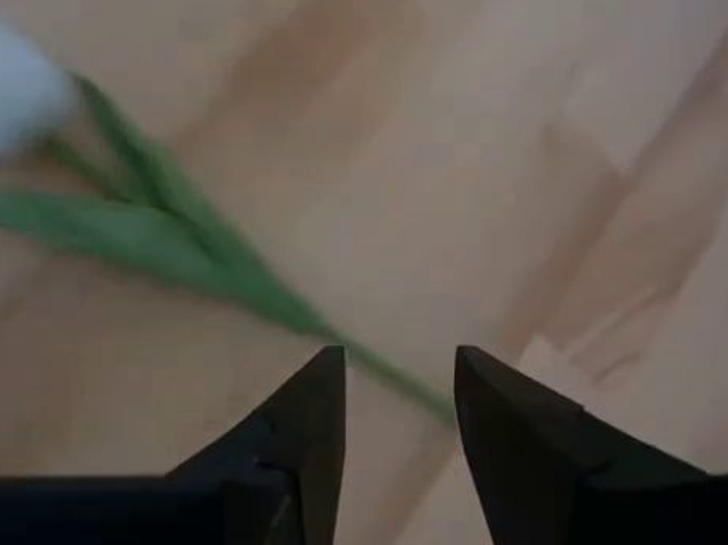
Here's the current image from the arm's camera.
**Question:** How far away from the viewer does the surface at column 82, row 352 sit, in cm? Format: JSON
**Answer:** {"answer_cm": 14.5}

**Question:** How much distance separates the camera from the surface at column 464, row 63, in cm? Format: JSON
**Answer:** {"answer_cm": 19.9}

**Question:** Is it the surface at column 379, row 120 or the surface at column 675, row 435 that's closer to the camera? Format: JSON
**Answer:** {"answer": "surface at column 379, row 120"}

